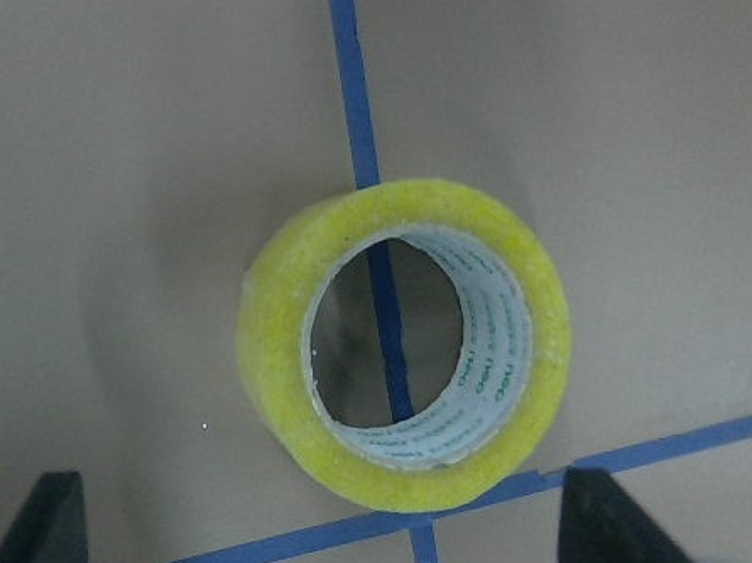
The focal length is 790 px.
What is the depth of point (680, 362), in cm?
33.9
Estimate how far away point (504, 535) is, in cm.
32.9
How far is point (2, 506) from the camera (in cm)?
28.9
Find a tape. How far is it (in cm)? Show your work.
Position in the image: (425, 462)
Endpoints: (284, 443), (533, 235)
Size in pixels = sqrt((533 - 284)^2 + (443 - 235)^2) = 324 px
Real size: about 10.9 cm
Depth = focal length * real size / size in pixels = 790 * 10.9 / 324 = 26.6 cm
